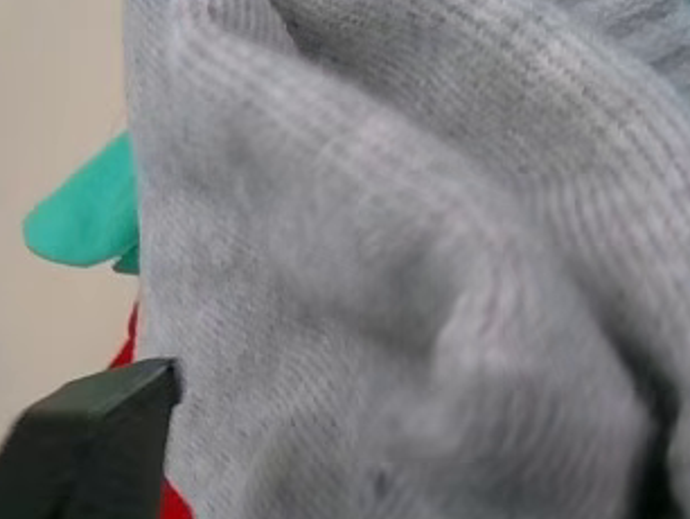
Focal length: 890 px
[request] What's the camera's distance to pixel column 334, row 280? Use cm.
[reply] 7.7
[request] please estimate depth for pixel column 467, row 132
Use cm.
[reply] 8.0
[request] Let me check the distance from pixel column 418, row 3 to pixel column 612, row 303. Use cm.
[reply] 3.4
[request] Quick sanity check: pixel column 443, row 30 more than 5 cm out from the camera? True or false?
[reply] True
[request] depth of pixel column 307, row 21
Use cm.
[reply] 9.3
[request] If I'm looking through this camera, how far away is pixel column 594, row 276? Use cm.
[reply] 6.6
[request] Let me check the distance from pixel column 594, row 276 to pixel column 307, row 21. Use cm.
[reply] 4.3
